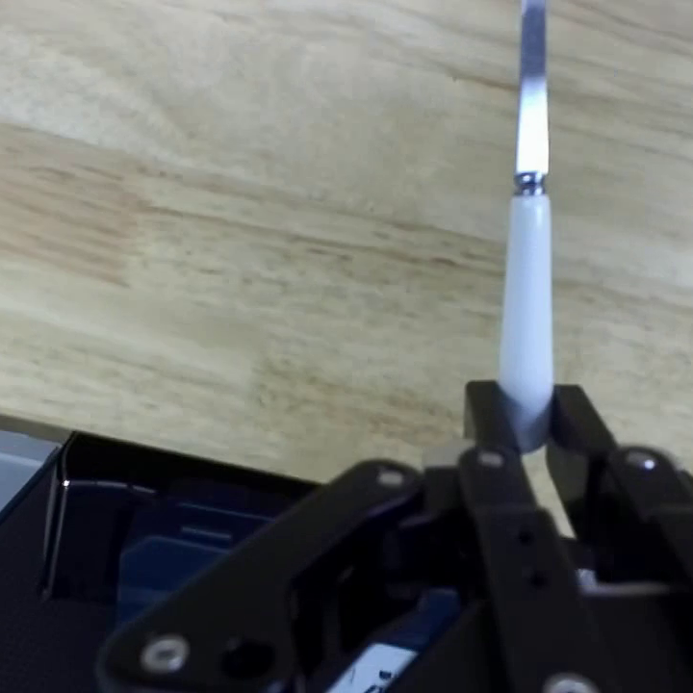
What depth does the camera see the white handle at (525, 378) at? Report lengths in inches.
6.3 in
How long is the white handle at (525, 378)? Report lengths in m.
0.058 m
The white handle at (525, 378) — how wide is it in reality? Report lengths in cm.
1.1 cm
